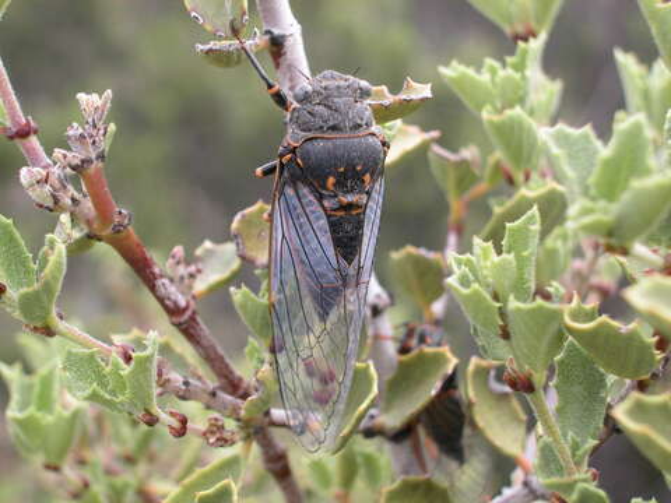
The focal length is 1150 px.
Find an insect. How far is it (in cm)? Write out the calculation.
Location: (322, 245)
Endpoints: (313, 449), (330, 71)
Apparent size = √((330 - 313)² + (449 - 71)²) = 378 px
Real size ≈ 3.0 cm
Depth = focal length × real size / apparent size = 1150 × 3.0 / 378 = 9.1 cm
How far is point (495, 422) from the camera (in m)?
0.09
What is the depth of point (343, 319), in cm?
8.9
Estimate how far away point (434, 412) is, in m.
0.09
